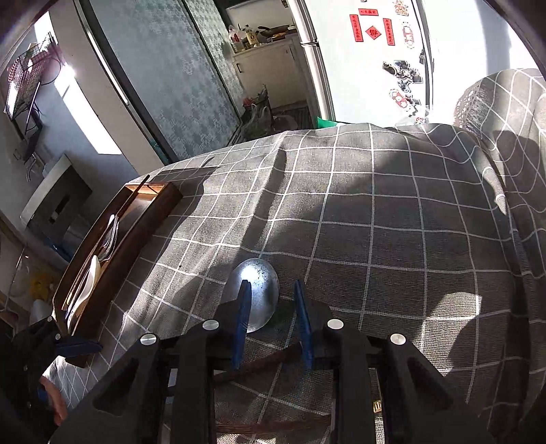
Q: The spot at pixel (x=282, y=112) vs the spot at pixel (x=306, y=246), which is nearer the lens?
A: The spot at pixel (x=306, y=246)
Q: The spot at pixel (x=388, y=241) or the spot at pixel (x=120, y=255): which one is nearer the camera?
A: The spot at pixel (x=388, y=241)
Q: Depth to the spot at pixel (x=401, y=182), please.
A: About 15.6 cm
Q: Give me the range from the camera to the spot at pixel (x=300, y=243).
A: About 15.4 cm
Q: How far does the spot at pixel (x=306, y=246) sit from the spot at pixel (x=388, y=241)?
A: About 6.0 cm
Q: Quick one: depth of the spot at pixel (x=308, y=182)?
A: About 19.3 cm
